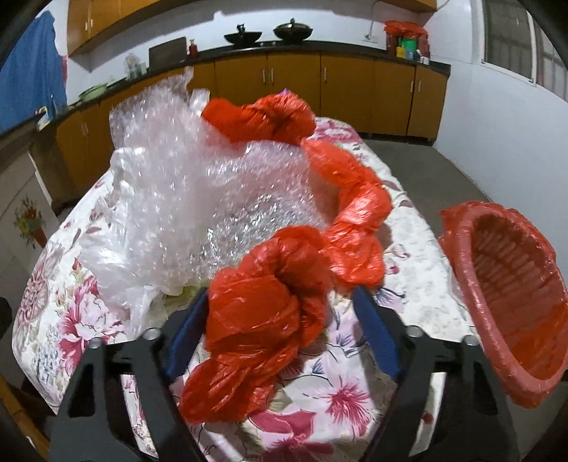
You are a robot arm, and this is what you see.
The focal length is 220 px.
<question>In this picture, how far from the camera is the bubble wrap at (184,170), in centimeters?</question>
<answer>Approximately 13.4 cm.</answer>
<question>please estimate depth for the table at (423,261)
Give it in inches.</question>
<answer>The camera is 6.4 in from the table at (423,261).</answer>
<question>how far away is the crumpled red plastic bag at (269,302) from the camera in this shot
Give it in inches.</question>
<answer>3.8 in from the camera.</answer>
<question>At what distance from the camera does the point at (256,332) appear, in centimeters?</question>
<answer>Its depth is about 9.2 cm.</answer>
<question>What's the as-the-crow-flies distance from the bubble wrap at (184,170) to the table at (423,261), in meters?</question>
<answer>Estimated: 0.203 m.</answer>
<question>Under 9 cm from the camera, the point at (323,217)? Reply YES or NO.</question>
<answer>NO.</answer>
